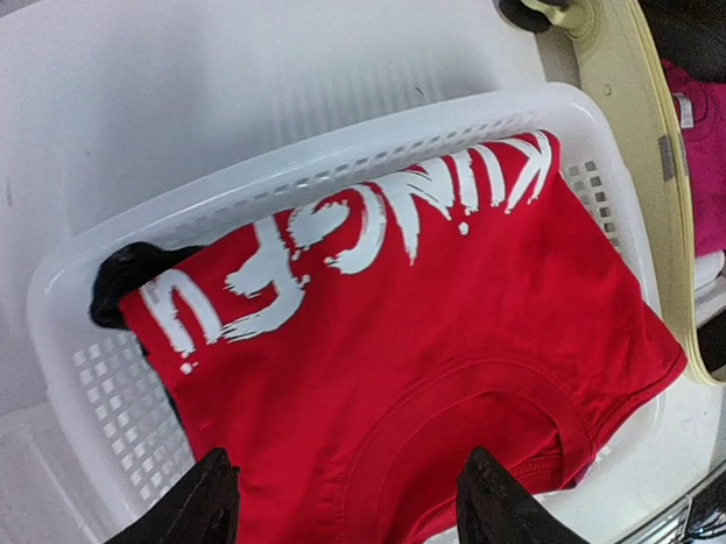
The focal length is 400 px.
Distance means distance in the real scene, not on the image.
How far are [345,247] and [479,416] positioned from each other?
0.426ft

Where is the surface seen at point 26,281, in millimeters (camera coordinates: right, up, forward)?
(-266, -9, 237)

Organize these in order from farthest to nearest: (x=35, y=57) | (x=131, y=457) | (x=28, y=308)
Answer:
(x=35, y=57), (x=131, y=457), (x=28, y=308)

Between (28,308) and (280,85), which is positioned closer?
(28,308)

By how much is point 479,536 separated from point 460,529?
0.011m

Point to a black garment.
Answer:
(124, 277)

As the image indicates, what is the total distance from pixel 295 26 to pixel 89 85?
17.3 centimetres

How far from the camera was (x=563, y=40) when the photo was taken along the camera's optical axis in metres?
0.316

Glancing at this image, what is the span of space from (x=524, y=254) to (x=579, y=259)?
0.036 meters

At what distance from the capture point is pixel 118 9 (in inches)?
9.43

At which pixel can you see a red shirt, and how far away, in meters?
(397, 341), 0.201 meters

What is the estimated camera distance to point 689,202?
0.209 meters

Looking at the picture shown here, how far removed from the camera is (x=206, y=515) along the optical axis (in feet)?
0.239

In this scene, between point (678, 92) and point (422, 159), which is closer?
point (422, 159)

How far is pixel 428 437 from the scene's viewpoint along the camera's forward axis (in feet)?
0.696

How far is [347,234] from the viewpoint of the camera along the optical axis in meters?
0.180

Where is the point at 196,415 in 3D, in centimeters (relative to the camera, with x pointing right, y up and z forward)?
(-8.5, -7.4, 18.3)

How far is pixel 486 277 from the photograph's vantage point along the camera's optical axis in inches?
8.60

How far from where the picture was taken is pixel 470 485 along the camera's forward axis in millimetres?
89
